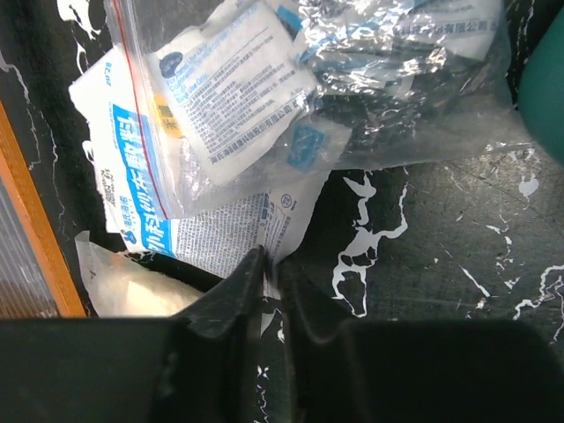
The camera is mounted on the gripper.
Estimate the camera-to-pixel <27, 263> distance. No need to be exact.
23 cm

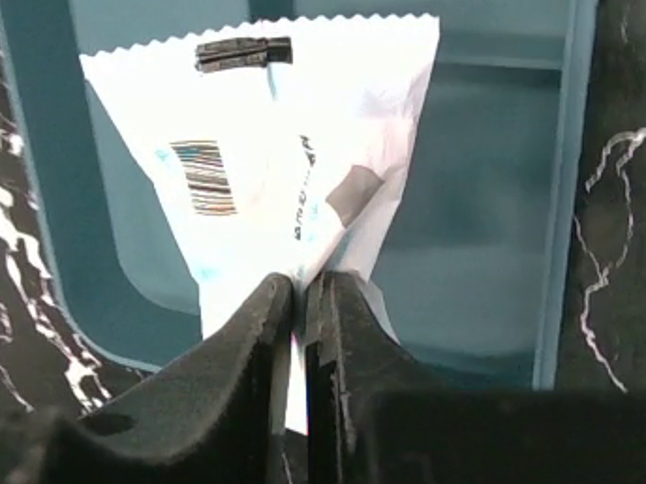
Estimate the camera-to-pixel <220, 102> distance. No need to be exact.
13 cm

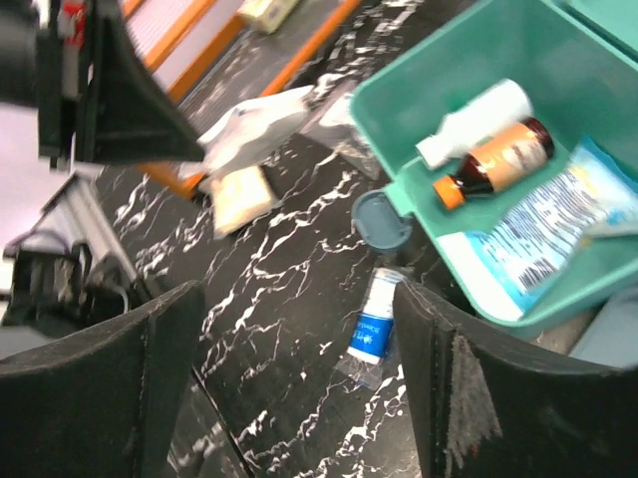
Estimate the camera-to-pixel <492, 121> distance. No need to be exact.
35 cm

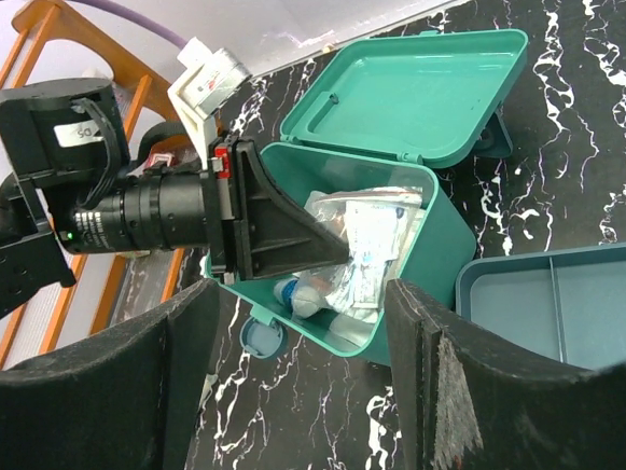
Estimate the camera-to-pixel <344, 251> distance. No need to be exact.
33 cm

